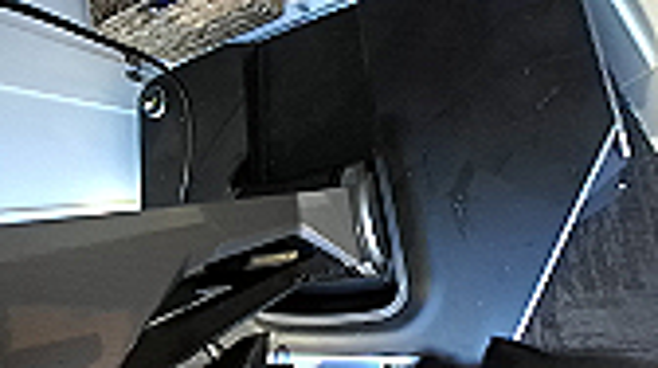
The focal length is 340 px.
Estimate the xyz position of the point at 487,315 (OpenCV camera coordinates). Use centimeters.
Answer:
(17.5, 13.4, 35.5)

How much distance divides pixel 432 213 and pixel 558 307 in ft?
1.372

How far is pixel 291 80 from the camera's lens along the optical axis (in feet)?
1.736

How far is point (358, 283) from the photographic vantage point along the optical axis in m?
0.449

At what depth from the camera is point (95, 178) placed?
24.90 inches

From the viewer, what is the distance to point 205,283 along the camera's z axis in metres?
0.282

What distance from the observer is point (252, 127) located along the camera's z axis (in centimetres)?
51.7

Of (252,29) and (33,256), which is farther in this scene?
(252,29)

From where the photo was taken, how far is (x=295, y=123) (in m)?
0.509

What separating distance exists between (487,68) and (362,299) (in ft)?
1.004

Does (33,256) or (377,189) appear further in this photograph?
(377,189)

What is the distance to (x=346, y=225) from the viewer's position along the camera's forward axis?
12.27 inches

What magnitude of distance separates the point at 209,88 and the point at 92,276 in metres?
0.481

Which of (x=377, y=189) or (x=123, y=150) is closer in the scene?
(x=377, y=189)

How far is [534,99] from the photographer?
1.172 feet

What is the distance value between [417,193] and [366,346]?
0.188 m

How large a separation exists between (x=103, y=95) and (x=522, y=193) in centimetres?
72.0

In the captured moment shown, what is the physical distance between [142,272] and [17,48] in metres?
0.616

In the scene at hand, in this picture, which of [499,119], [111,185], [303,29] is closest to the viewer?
[499,119]

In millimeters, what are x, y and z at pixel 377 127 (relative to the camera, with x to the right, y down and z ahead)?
(72, -74, 424)

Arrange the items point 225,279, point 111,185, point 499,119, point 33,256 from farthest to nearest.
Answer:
point 111,185
point 499,119
point 225,279
point 33,256

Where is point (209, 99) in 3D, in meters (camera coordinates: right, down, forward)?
(-0.176, -0.140, 0.546)

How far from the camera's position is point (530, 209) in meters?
0.349
